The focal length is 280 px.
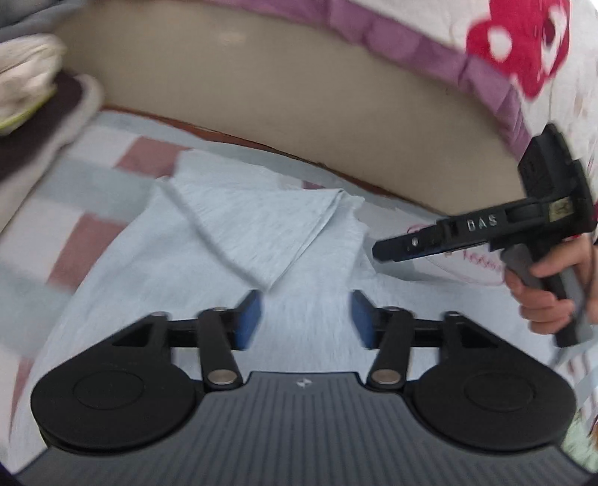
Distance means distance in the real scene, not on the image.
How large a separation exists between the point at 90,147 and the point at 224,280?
21.4cm

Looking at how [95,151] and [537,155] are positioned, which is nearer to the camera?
[537,155]

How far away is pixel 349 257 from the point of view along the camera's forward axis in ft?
0.840

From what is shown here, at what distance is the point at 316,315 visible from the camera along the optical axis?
21.4 cm

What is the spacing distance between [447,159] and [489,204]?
147 mm

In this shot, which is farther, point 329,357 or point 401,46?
point 401,46

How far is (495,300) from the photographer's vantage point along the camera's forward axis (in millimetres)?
337

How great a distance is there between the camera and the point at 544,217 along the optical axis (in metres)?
0.128

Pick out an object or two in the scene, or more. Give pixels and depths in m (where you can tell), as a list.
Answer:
- purple frill [429, 49]: 0.231 m
- beige panel [299, 100]: 0.297 m
- pale blue garment [232, 232]

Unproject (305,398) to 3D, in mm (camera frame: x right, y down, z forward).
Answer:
(1, 36, 55)

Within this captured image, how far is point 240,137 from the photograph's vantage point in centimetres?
33.1

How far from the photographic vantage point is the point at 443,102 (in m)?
0.288

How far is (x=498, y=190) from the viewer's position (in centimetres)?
38.7

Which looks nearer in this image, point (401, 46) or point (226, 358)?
point (226, 358)

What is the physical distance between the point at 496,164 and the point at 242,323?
1.414ft

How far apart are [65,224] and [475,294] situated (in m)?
0.464

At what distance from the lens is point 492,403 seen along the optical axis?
4.4 cm

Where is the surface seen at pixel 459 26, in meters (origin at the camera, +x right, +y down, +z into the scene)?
(0.170, -0.226, 0.206)
